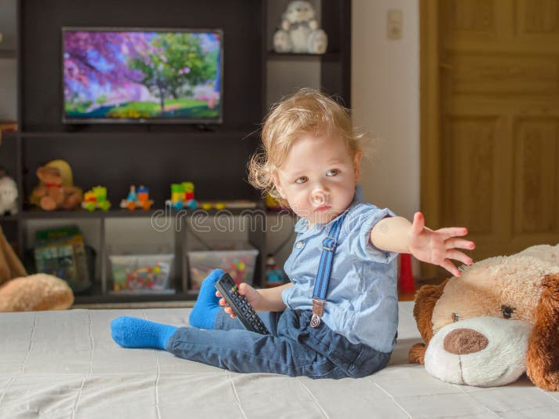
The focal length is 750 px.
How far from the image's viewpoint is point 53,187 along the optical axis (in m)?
3.15

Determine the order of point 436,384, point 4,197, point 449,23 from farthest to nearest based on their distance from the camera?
point 449,23, point 4,197, point 436,384

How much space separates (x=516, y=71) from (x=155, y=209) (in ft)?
6.43

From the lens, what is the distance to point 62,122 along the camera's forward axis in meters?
3.26

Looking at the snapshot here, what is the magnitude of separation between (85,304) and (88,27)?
1.19 meters

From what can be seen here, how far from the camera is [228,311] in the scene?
1.52 meters

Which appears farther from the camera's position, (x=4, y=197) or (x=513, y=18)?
(x=513, y=18)

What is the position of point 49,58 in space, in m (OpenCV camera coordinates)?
(-1.04, -0.68, 3.36)

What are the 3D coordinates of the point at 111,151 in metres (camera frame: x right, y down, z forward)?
(-0.78, -0.27, 3.45)

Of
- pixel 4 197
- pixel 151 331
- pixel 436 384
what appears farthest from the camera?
pixel 4 197

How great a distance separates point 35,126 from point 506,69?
91.2 inches

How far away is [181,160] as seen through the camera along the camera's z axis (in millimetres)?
3510

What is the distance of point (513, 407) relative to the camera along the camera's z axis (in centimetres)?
114

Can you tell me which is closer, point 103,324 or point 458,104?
point 103,324

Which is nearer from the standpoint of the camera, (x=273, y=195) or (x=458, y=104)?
(x=273, y=195)

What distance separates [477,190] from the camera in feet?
12.5

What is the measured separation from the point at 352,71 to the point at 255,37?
48 cm

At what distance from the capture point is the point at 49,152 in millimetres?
3394

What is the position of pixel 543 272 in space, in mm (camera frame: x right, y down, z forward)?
(458, 110, 1299)

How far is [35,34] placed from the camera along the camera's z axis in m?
3.34

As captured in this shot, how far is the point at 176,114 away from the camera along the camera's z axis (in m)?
3.31

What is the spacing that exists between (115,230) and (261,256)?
750mm

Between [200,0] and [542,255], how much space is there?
7.96 ft
